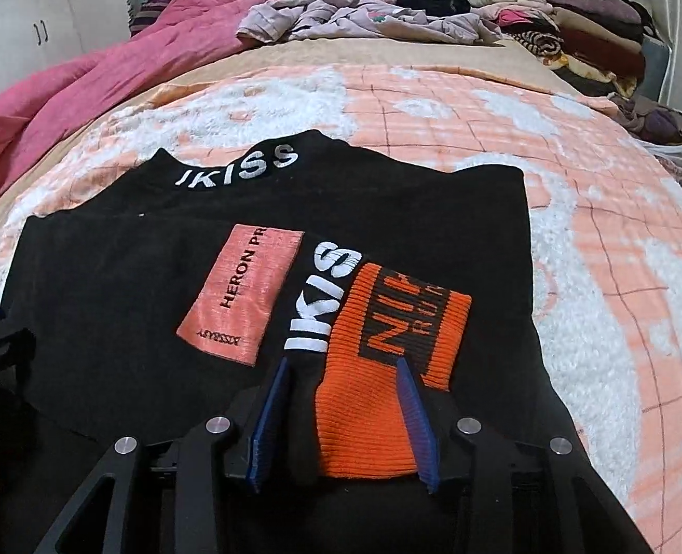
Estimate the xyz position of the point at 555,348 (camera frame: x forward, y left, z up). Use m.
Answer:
(0.121, -0.099, -0.032)

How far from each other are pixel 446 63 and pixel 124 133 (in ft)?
1.78

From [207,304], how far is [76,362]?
82mm

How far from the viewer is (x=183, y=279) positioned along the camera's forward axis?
5.78 inches

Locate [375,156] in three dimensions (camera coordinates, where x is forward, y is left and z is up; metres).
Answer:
(0.205, -0.023, 0.082)

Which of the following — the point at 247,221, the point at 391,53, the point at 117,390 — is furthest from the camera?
the point at 391,53

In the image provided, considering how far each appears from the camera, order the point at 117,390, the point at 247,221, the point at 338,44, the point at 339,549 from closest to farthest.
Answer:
the point at 339,549
the point at 117,390
the point at 247,221
the point at 338,44

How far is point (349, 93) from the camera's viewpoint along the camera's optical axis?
32.7 cm

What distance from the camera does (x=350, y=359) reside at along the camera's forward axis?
112 mm

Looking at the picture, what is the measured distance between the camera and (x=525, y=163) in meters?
0.22

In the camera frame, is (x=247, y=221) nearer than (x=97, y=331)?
No

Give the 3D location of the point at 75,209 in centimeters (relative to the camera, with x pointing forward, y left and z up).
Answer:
(21.1, 24.3, 6.4)

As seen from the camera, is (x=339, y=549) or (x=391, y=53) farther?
(x=391, y=53)

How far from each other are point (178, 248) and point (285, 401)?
0.11 m

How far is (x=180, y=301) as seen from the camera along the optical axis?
0.14 metres

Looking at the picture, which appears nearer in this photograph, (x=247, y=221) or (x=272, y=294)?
(x=272, y=294)

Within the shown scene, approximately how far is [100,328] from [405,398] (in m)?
0.15

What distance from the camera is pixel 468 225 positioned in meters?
0.15

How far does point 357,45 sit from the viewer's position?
0.56 meters

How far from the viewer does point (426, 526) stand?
77 millimetres

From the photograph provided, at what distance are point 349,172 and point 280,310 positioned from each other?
106mm

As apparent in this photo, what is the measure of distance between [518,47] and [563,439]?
3.507 feet

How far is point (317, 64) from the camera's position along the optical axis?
0.45m
